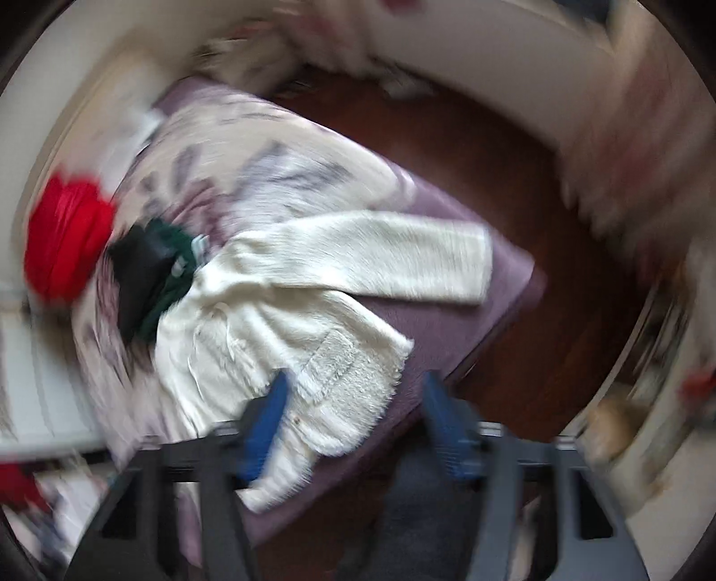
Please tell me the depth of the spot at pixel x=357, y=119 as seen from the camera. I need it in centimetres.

around 148.2 centimetres

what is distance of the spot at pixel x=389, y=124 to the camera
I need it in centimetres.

around 142.5 centimetres

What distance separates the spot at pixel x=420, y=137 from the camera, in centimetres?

around 135.4 centimetres

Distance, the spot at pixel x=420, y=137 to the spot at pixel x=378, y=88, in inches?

around 24.5 inches

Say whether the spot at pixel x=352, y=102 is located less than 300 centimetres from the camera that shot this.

yes

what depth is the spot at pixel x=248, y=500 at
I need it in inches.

around 20.8 inches

